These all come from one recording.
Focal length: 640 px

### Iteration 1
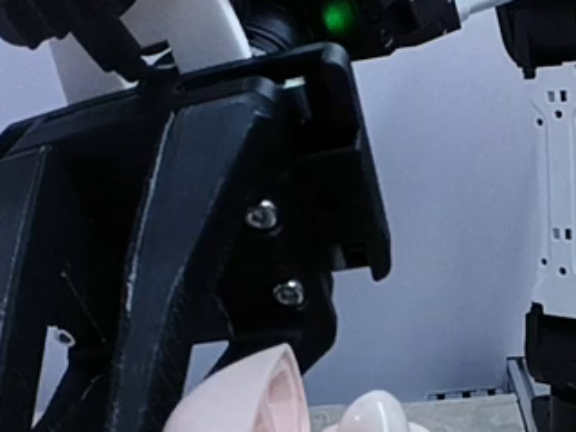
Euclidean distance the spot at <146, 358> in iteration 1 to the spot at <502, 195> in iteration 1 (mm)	660
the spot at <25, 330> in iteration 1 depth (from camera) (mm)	114

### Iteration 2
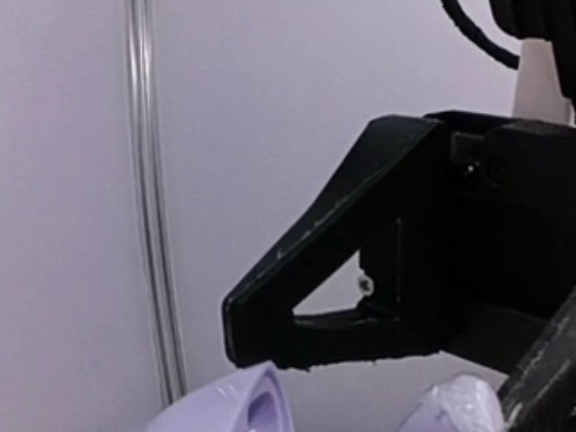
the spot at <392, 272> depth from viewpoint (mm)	157
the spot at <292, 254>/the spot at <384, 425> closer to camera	spot at <292, 254>
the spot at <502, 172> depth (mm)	152
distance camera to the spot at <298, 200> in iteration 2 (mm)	855
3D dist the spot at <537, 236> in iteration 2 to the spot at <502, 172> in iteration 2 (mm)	18
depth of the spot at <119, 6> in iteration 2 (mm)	912
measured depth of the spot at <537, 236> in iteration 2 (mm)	147
